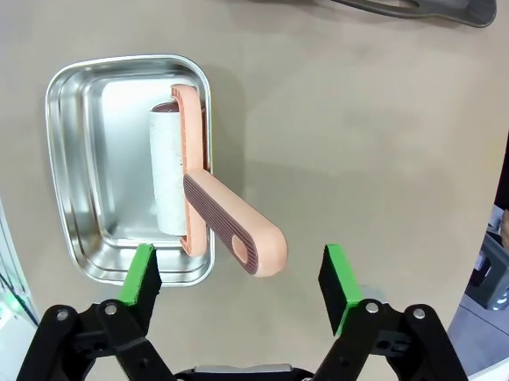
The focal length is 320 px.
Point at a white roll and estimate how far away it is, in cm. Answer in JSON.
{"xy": [166, 133], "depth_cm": 22.3}
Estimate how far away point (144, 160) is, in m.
0.276
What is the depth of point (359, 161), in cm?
28.9
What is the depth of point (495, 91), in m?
0.273
